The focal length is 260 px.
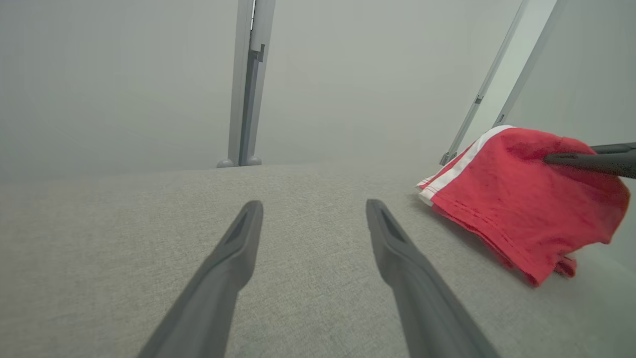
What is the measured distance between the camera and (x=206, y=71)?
509 mm

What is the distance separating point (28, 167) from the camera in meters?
0.41

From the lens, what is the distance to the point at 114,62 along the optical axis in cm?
42.1

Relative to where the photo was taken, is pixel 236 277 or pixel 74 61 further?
pixel 74 61

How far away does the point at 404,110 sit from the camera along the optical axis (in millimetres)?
913

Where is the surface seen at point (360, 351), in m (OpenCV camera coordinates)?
(0.025, 0.102, 0.148)

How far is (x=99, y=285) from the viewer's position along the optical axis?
0.15 meters

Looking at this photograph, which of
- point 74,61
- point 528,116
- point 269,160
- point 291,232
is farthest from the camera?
point 528,116

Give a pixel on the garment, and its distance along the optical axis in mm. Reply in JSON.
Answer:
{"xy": [514, 199], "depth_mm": 275}

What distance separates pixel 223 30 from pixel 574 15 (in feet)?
4.16

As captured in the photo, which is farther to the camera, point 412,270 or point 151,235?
point 151,235

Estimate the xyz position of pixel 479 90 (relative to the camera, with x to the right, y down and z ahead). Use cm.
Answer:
(71.6, -39.2, 115.8)

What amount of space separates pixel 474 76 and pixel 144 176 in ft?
4.01

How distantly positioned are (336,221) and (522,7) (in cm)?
135.2

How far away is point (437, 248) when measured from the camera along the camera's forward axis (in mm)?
259

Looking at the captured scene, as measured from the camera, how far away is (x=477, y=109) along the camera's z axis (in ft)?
4.10

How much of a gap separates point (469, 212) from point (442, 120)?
3.040 ft

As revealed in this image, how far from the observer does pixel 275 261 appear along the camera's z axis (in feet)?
0.64
